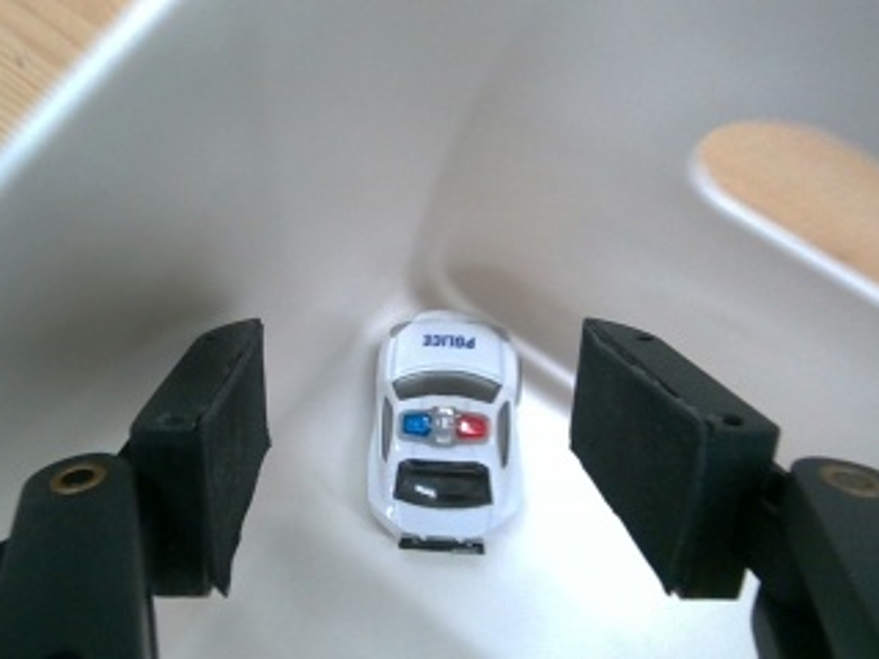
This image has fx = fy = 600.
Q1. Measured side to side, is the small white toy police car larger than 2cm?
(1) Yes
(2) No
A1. (1)

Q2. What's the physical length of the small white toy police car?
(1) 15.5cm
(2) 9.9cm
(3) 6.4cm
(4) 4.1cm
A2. (3)

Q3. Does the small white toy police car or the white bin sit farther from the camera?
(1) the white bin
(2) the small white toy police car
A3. (2)

